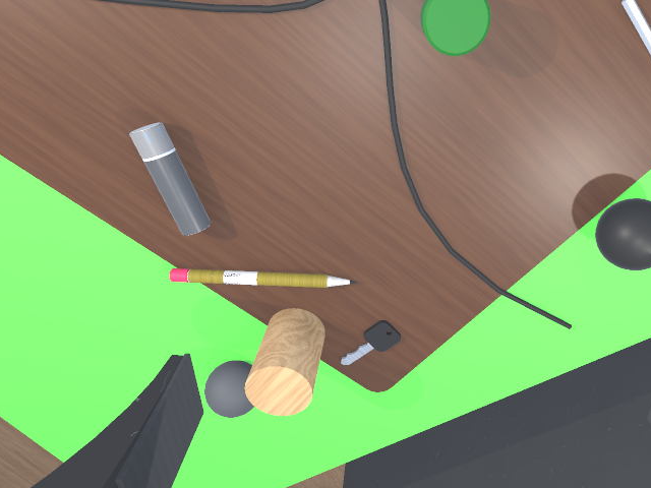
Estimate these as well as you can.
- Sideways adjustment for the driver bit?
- 0.121 meters right
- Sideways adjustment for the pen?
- 0.098 meters left
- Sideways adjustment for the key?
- 0.021 meters left
